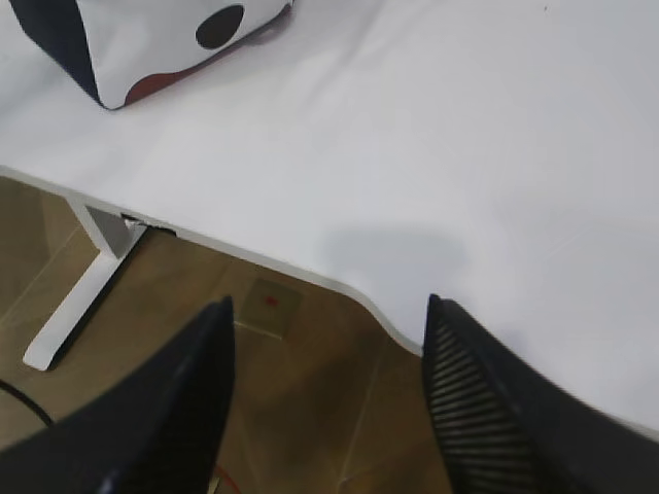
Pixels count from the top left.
(1) Checking: how far is the brown floor at [310, 411] from my camera right now? Tell me briefly.
Solution: Roughly 107.3 cm from the viewpoint.
(2) Camera-to-pixel [173, 314] range? Tell me briefly.
Solution: About 121.9 cm.
(3) Depth of pixel [289, 201] from the viewer? Answer in a sentence.
Solution: It's roughly 39.6 cm from the lens.
